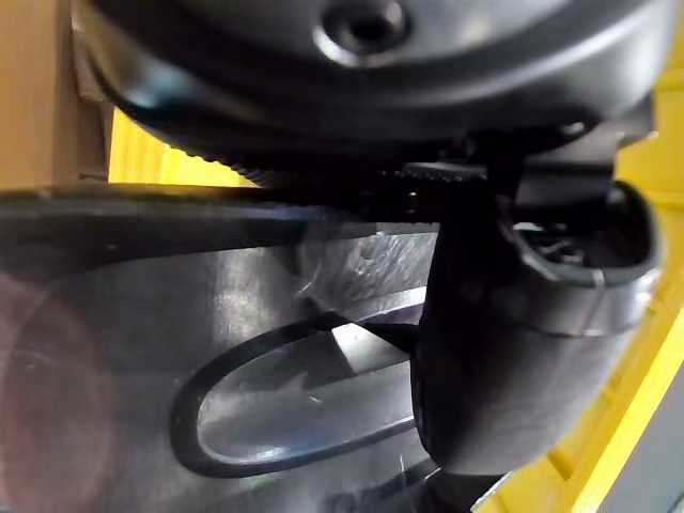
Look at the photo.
* **camera-to-surface at (236, 483) distance:** 9.9 cm
* **depth to the surface at (371, 483):** 12.6 cm
* **depth of the surface at (490, 384):** 6.1 cm
